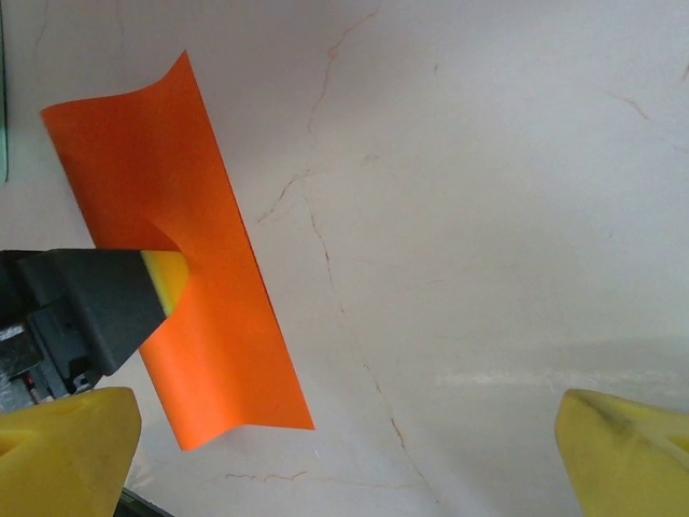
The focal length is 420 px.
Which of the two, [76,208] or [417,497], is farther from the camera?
[76,208]

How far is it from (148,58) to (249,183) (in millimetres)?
103

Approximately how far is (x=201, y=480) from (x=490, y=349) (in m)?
0.274

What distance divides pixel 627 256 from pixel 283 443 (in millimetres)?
190

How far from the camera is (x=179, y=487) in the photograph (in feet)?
1.149

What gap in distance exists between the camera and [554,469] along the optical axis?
0.130 meters

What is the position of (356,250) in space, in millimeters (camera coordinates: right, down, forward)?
(6, -3, 163)

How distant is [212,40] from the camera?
189mm

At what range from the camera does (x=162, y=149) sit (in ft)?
0.783

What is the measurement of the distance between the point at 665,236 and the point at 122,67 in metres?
0.279

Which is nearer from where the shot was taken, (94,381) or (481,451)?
(481,451)

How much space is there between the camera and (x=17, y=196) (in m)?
0.475

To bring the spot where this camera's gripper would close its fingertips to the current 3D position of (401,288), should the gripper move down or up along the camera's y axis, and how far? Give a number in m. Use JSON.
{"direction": "up", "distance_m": 0.023}

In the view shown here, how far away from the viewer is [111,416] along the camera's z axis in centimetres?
8.5

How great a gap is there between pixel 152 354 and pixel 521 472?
201mm

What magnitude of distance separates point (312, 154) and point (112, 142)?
0.151m

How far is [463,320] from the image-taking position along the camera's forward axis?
0.457 ft

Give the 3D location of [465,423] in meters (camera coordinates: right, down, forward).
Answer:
(0.043, 0.058, 0.148)

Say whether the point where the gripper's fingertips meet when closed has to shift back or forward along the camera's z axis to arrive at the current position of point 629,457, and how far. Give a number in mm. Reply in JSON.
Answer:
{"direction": "back", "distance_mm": 22}

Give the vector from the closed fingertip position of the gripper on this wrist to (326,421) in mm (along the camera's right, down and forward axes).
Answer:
(-9, 43, 105)

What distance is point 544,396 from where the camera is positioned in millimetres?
127

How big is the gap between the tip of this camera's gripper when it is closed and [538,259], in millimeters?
68

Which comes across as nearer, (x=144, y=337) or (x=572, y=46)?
(x=572, y=46)

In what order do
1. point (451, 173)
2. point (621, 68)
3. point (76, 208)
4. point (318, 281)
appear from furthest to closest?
point (76, 208) > point (318, 281) > point (451, 173) > point (621, 68)

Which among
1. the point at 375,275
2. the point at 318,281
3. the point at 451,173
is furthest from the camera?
the point at 318,281

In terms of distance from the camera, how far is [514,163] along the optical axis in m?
0.117

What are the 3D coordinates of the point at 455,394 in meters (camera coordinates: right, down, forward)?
(0.040, 0.048, 0.148)
